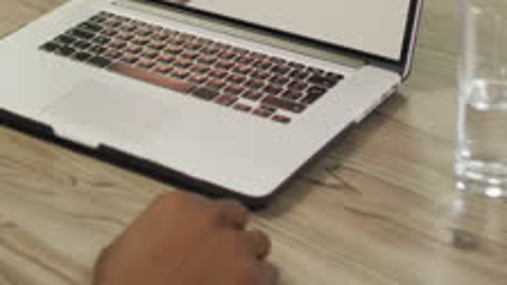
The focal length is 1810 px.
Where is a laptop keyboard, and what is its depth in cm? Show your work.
Location: (195, 66)
Opposite edges: (44, 44), (322, 96)
Size in pixels = sqrt((322 - 44)^2 + (96 - 44)^2) = 283 px
Real size: about 23.4 cm
Distance = focal length * real size / size in pixels = 1810 * 23.4 / 283 = 149.7 cm
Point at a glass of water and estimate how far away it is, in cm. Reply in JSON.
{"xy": [499, 89], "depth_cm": 137.6}
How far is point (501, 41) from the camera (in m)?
1.373
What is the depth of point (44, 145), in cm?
143.2
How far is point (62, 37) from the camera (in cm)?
155.8
